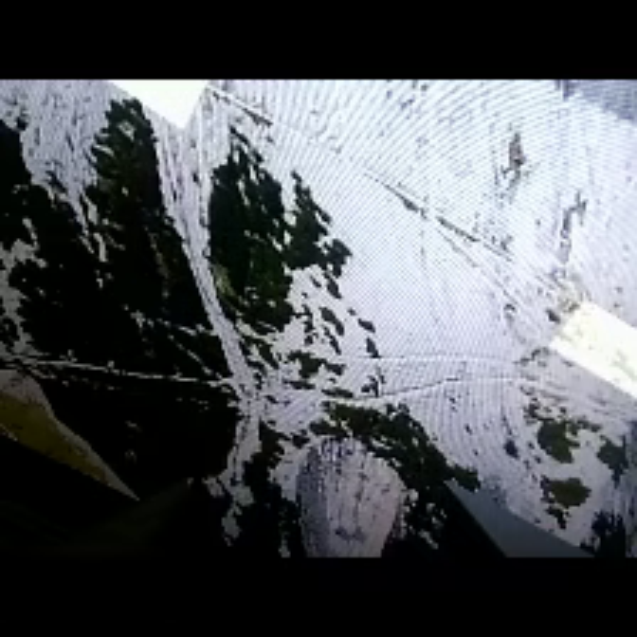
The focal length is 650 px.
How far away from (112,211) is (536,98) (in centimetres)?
21.7

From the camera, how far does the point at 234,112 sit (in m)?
0.320

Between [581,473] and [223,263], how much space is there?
0.245 metres

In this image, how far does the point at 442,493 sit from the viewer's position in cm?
40.4

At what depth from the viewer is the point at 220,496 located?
1.379ft

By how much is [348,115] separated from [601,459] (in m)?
0.246

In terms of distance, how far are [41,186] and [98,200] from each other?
30 mm

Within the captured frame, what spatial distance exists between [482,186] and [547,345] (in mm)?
97

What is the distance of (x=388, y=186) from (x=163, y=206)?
0.384 ft

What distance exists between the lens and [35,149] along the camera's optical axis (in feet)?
1.102

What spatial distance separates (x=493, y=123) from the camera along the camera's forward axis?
312 mm

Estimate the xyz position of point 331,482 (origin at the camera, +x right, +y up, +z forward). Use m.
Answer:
(0.034, -0.080, 0.409)

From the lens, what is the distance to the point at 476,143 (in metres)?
0.317

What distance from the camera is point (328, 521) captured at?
1.382 ft

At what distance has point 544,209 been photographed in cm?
32.7

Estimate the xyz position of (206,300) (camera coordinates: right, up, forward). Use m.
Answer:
(-0.039, 0.030, 0.364)

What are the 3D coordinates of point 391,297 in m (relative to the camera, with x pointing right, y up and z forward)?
(0.062, 0.031, 0.354)

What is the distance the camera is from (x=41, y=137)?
0.333 meters
